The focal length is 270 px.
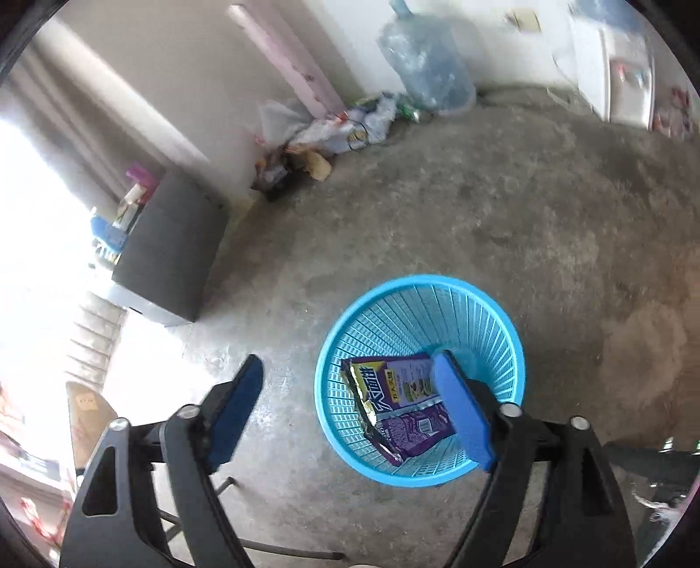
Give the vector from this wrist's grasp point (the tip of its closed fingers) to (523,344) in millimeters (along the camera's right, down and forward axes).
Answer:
(315, 63, 274)

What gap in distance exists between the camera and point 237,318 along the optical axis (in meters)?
0.827

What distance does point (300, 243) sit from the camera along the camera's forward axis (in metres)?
0.827

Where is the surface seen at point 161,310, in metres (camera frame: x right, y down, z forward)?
(-0.723, 0.083, 0.870)

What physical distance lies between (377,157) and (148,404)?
145.2 centimetres

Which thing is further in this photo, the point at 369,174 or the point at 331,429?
the point at 369,174

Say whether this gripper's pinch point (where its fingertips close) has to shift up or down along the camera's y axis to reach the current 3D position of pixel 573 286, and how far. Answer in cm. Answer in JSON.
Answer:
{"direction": "up", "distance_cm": 4.2}

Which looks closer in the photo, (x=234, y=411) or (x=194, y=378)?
(x=234, y=411)

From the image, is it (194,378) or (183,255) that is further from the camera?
(183,255)

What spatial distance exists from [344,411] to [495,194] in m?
0.586

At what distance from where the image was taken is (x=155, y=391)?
37.07 inches

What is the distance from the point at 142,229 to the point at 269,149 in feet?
2.113

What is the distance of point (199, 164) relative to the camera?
0.975m

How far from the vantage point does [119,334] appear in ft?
5.326

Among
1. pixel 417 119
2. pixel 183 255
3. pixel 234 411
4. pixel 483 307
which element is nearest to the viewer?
pixel 234 411

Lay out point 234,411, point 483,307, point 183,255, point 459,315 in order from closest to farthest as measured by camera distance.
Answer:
point 234,411, point 483,307, point 459,315, point 183,255

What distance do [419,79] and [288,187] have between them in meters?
0.669

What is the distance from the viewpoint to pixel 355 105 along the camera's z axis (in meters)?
1.021

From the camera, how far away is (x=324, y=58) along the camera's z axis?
0.892 meters

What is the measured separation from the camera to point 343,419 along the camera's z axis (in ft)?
0.989

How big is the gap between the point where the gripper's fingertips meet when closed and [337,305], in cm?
52.2

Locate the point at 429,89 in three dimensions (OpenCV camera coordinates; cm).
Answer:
(29.1, -70.3, 72.7)

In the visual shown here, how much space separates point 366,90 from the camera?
102.5cm

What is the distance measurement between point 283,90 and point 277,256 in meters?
0.938

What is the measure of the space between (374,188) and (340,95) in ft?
2.316

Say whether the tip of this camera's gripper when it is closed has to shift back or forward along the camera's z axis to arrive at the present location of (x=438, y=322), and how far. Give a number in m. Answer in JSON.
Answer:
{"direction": "forward", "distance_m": 0.255}

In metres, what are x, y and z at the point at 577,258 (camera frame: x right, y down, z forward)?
(0.472, -0.064, 0.399)
